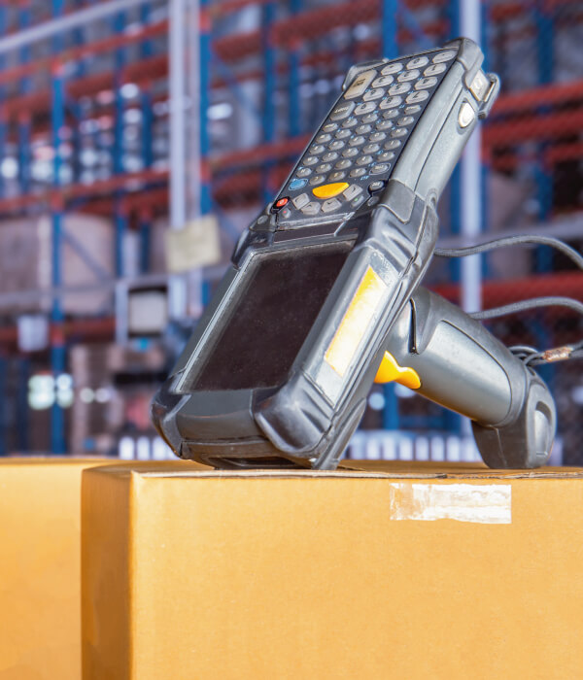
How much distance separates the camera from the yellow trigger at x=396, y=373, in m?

0.604m.

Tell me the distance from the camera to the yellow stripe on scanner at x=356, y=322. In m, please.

Estimated at 0.541m.

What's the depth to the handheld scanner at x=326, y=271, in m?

I'd estimate 0.566m.

